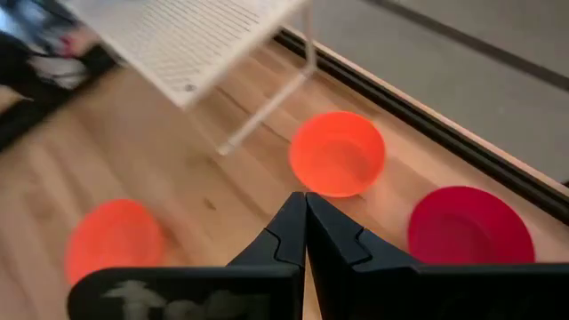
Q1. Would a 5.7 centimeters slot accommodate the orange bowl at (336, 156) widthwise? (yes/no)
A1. No

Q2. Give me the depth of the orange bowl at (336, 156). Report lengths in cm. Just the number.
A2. 41

